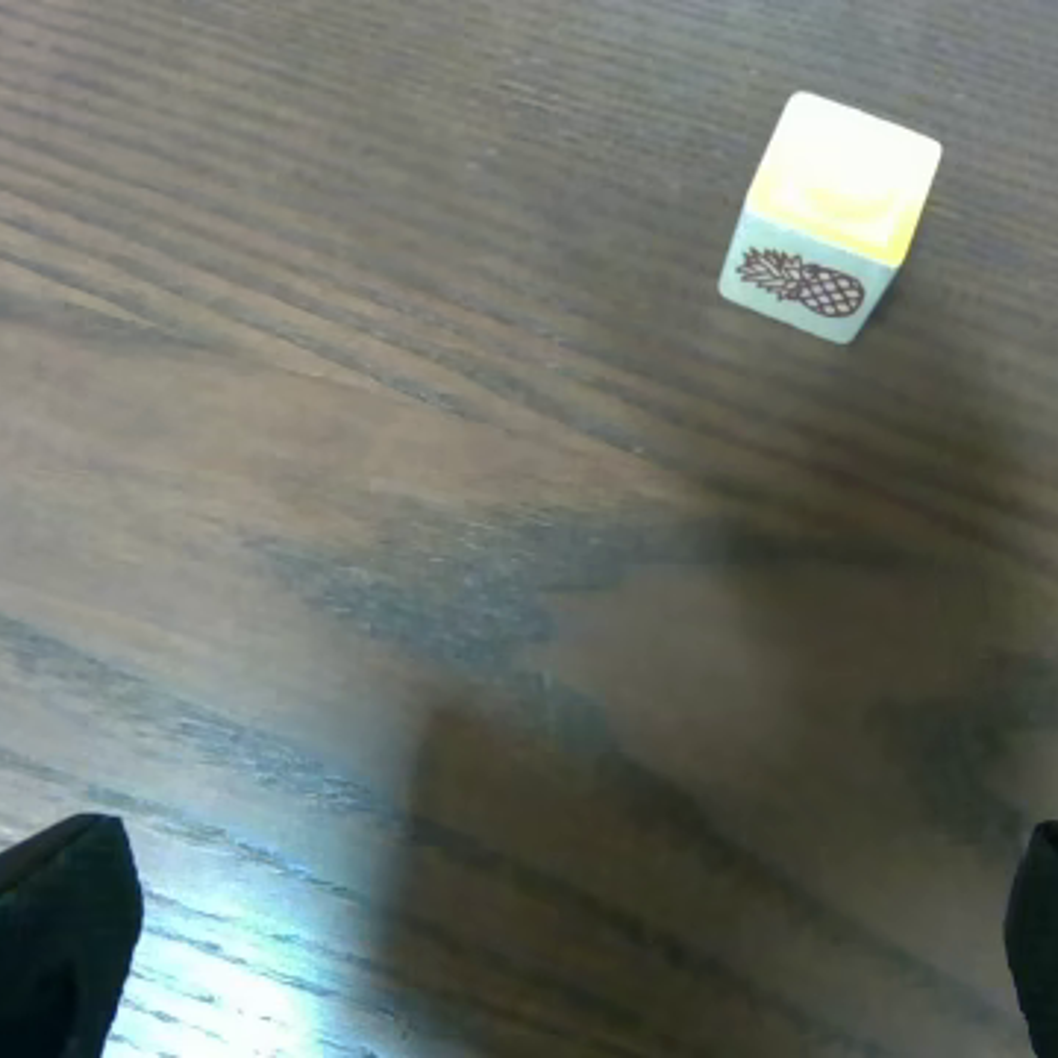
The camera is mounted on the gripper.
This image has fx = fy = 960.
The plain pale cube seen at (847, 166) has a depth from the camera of seventeen centimetres.
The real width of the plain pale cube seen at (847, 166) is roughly three centimetres.
